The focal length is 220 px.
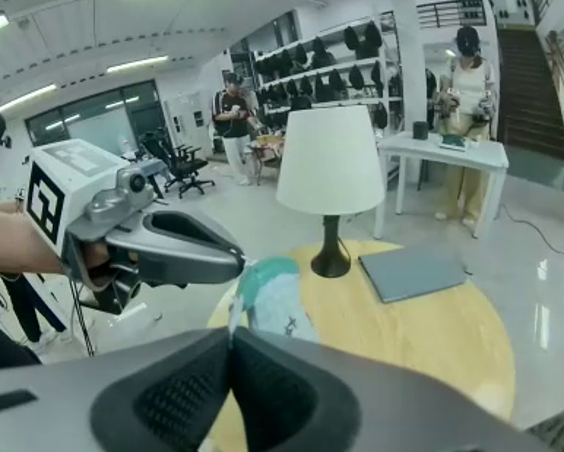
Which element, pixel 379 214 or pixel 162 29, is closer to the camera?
pixel 379 214

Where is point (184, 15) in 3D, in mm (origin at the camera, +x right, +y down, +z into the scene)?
(-1318, -3283, 2337)

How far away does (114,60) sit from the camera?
2.705 metres

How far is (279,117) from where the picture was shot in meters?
3.175

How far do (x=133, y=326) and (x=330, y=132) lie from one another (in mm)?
1622

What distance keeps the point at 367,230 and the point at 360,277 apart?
1.626 meters

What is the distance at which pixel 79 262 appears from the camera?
120 mm

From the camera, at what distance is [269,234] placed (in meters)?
2.088

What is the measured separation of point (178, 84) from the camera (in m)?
4.272

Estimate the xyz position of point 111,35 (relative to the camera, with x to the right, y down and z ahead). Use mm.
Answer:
(-2432, -2962, 2019)

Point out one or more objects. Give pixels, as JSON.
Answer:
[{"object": "pouch", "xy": [271, 296]}]

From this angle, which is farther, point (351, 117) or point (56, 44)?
point (56, 44)

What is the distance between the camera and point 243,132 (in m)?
2.937

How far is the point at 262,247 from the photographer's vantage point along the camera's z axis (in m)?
1.933

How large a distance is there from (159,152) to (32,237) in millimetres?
3466

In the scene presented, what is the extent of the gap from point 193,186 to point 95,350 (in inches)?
106.70

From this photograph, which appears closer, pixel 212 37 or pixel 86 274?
pixel 86 274

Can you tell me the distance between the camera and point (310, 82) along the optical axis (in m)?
2.585
